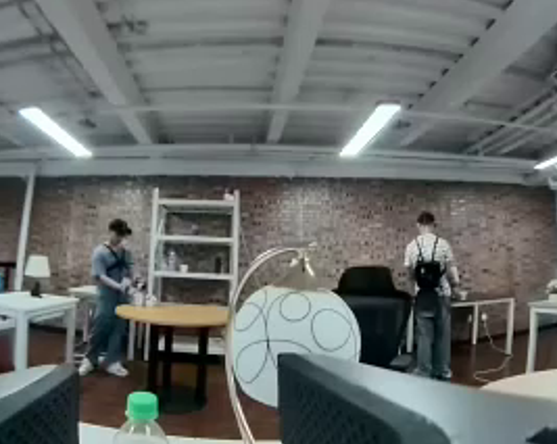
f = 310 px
Which has the lower depth value, the spot at (215, 322) or the spot at (311, 140)? Tell me briefly.
It's the spot at (215, 322).
Which has the lower depth value, the spot at (201, 82) or the spot at (353, 176)? Tell me briefly.
It's the spot at (201, 82).
what depth is the spot at (280, 159) at
Tell me briefly.
Around 4.52 m.
Say the depth of the spot at (136, 157). Tell me briefly.
It's roughly 4.16 m from the lens.
Need depth of the spot at (409, 157) from the camera. Tell me briefly.
It's roughly 4.71 m from the lens.
